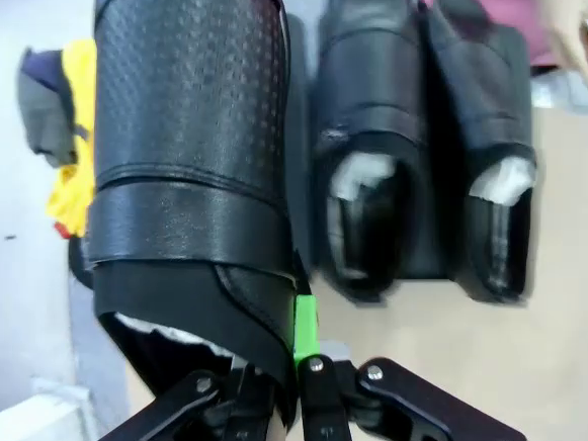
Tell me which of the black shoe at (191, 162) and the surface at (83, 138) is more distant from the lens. the surface at (83, 138)
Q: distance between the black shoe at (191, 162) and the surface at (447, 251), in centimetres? about 27.5 cm
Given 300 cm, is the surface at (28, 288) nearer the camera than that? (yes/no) yes
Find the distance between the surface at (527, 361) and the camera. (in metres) about 0.371 m
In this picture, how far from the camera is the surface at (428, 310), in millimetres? about 389 mm
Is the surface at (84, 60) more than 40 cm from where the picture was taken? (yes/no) yes
